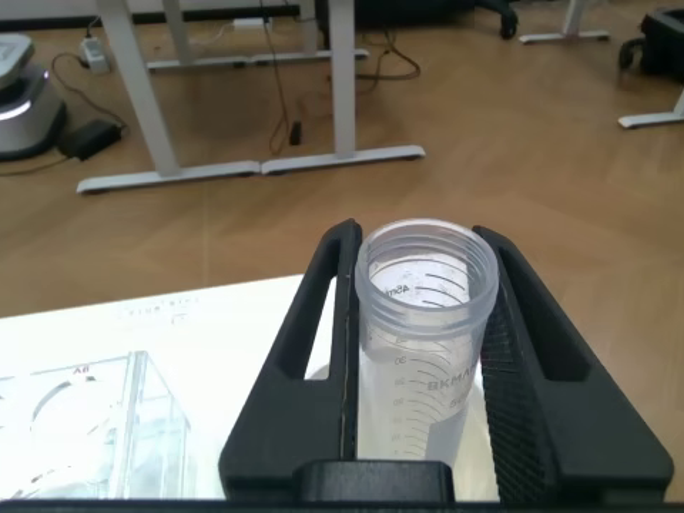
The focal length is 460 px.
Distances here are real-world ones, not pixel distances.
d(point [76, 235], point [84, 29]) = 1.91 m
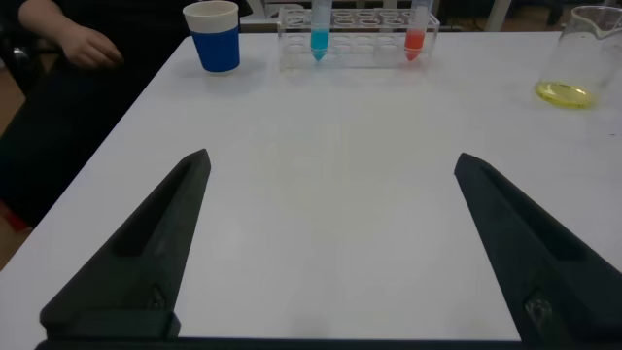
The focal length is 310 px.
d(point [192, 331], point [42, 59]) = 1.04 m
